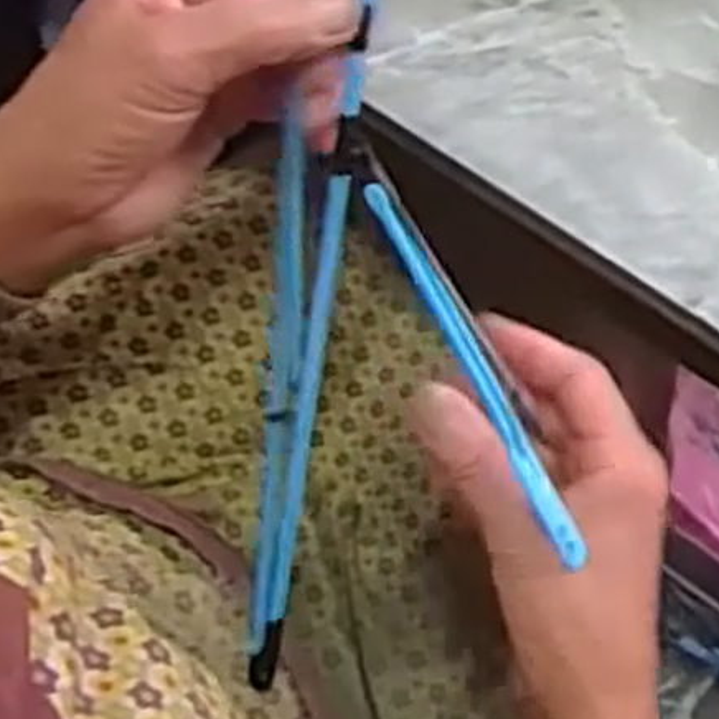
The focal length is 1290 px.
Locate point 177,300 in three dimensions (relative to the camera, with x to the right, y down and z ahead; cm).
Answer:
(-9.2, -3.0, 66.7)

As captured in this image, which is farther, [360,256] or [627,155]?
[360,256]

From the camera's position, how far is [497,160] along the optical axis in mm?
499

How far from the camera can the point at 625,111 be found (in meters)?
0.50

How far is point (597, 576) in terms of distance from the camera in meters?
0.43

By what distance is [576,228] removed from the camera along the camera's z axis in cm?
48.5

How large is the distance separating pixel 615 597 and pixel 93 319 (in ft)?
1.09

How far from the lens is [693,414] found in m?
1.25

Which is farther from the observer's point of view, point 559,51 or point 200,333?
point 200,333

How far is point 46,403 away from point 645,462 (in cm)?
33.1

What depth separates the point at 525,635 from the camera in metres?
0.43

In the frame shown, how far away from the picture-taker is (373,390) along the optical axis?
70.3cm

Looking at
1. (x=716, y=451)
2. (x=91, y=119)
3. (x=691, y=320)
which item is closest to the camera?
(x=91, y=119)

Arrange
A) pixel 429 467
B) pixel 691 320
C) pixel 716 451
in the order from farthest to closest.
pixel 716 451, pixel 429 467, pixel 691 320

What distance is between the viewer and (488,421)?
43.7 centimetres

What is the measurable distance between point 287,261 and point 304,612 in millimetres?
211

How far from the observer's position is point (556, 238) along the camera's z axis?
19.39 inches

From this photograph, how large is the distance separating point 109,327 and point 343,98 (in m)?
0.27

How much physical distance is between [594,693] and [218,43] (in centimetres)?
23.8

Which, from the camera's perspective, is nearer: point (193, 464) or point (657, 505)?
point (657, 505)

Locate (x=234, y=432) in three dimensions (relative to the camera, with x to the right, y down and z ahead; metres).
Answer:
(-0.064, 0.038, 0.684)

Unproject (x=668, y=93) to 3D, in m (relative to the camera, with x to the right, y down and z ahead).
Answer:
(0.120, -0.104, 0.495)

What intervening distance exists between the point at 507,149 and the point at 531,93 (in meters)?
0.03
